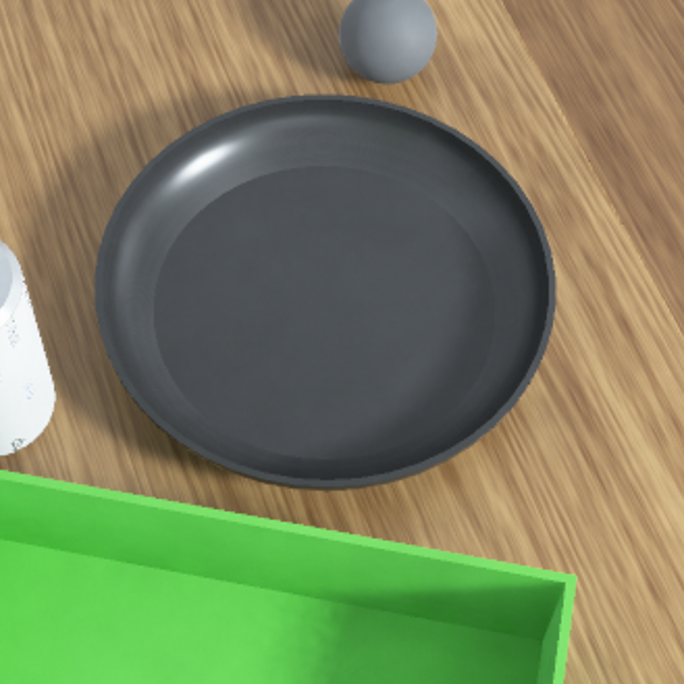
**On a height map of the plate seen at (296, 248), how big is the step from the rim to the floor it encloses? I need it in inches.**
1.1

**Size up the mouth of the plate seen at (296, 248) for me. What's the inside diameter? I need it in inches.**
9.3

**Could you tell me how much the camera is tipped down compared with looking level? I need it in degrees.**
60

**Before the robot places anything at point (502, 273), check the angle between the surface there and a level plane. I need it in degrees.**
31

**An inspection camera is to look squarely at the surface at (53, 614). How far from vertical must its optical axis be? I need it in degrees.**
0

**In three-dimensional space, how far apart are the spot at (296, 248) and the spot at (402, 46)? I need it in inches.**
5.1

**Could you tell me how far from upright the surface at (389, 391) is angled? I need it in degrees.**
90

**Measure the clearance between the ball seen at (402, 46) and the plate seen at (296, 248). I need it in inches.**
0.9

